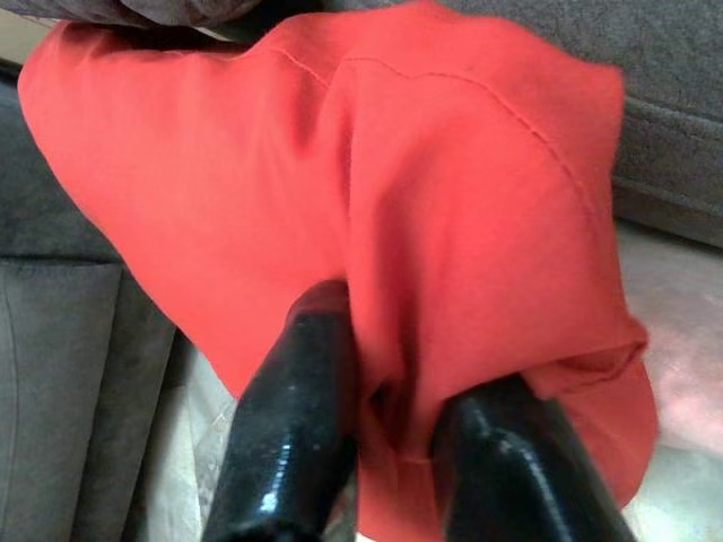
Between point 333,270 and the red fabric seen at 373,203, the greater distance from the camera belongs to point 333,270.
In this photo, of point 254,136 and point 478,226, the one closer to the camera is point 478,226.
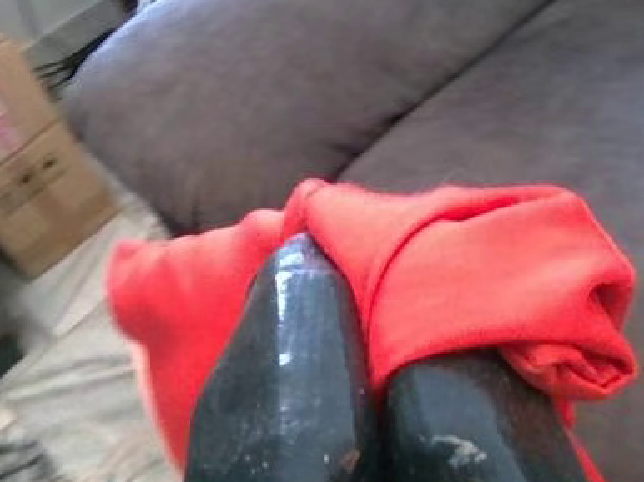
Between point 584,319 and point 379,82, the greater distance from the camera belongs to point 379,82.
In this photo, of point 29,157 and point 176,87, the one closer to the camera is point 176,87.
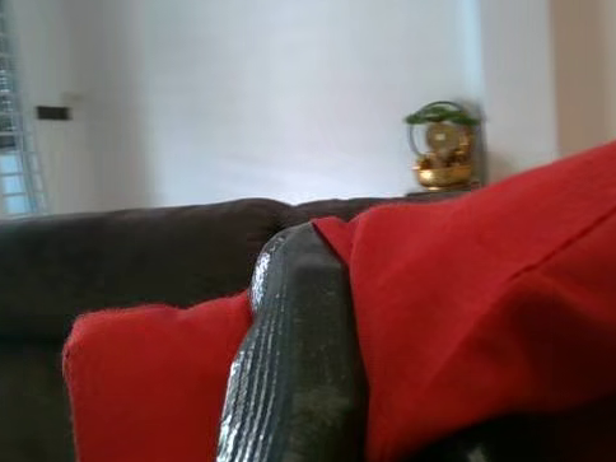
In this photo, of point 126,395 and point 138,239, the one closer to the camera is point 126,395.
